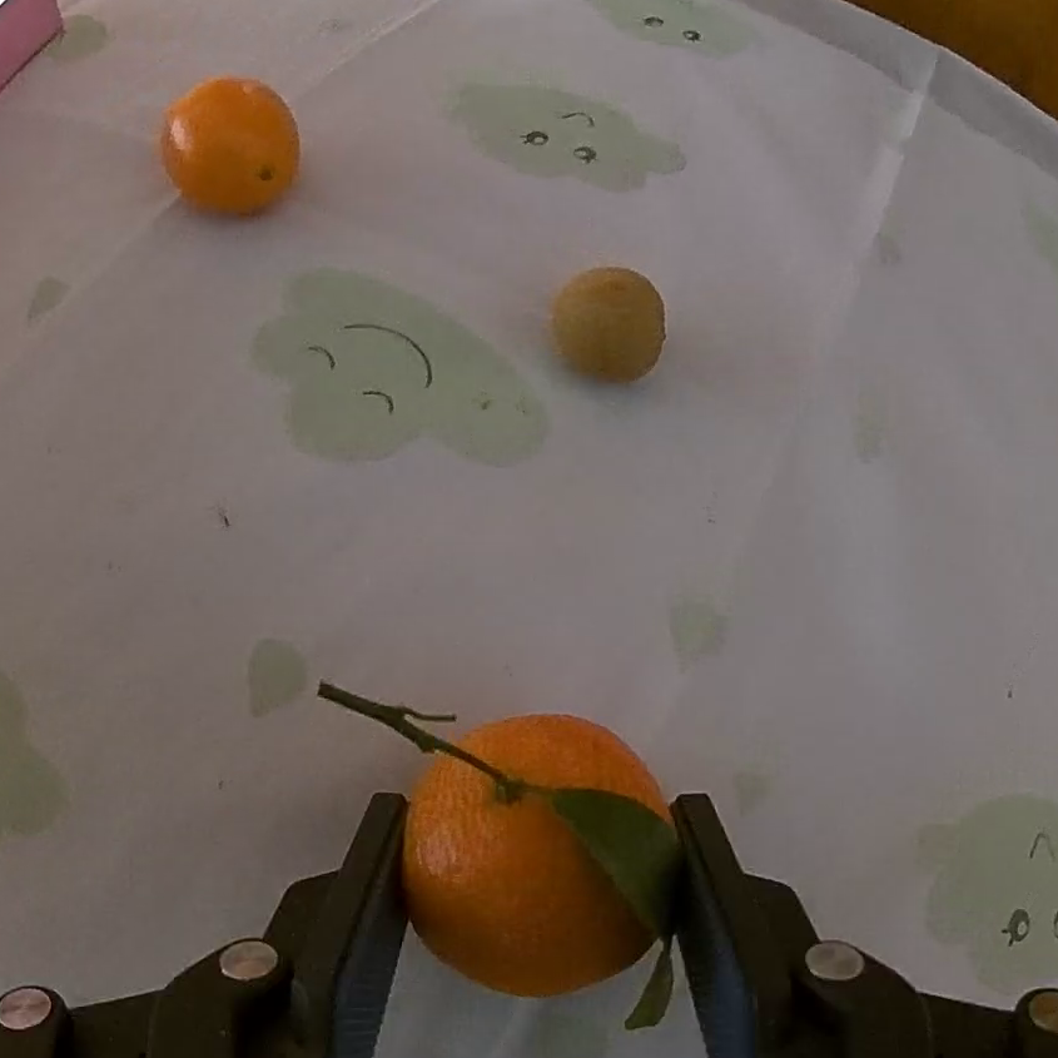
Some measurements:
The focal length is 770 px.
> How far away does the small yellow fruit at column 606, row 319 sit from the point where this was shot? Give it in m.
0.144 m
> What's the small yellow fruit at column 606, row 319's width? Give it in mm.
23 mm
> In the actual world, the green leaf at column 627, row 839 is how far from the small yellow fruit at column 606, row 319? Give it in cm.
10.0 cm
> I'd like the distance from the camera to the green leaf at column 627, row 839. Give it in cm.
9.4 cm
